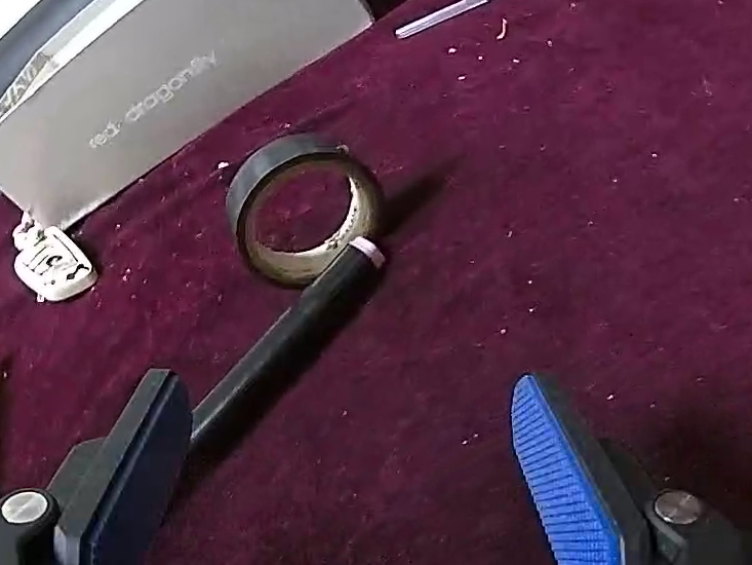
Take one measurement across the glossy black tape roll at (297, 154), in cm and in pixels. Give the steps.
True size ≈ 5.5 cm
Edge pixels: (238, 249), (362, 162)
Size in the image = √((362 − 238)² + (249 − 162)²) = 151 px
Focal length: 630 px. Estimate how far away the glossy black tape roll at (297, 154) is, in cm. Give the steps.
Depth = focal length × true size ÷ size in the image = 630 × 5.5 ÷ 151 = 22.9 cm
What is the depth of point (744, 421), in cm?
12.7
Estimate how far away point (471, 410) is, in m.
0.177
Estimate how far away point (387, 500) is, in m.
0.173
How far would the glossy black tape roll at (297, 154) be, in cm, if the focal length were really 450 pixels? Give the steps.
Depth = focal length × true size ÷ size in the image = 450 × 5.5 ÷ 151 = 16.4 cm
